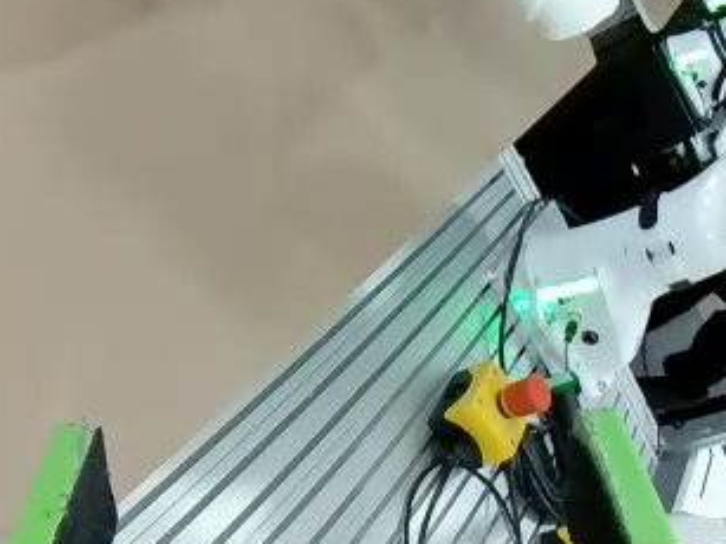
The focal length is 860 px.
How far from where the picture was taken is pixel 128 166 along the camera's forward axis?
46.0 cm

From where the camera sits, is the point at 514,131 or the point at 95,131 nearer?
the point at 95,131

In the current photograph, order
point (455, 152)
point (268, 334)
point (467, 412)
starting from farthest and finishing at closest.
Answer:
point (467, 412) → point (455, 152) → point (268, 334)

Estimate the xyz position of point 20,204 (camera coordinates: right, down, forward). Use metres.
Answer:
(-0.169, -0.032, 0.400)

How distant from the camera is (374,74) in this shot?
0.67 meters

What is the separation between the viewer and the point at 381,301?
0.83 metres

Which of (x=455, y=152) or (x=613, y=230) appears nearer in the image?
(x=455, y=152)

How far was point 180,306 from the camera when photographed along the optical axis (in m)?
0.46

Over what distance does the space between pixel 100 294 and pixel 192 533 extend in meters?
0.24

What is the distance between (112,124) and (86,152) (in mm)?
28

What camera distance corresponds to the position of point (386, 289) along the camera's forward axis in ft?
2.76

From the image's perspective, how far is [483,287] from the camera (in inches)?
38.57

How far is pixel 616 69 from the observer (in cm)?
197.6

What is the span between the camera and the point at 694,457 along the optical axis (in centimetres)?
131.9

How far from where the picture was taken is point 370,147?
63.6cm

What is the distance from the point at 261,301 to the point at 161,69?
153 millimetres

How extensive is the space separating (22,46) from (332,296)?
24.9 centimetres

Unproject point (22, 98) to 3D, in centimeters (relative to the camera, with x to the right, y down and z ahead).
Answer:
(-17.8, -8.9, 41.9)

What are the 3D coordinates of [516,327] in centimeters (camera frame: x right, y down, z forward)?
(18.2, 6.7, 100.5)

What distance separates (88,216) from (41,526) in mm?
338

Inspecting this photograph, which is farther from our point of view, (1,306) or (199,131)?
(199,131)

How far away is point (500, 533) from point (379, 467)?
19.1 cm

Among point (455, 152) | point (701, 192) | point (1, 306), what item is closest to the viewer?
point (1, 306)
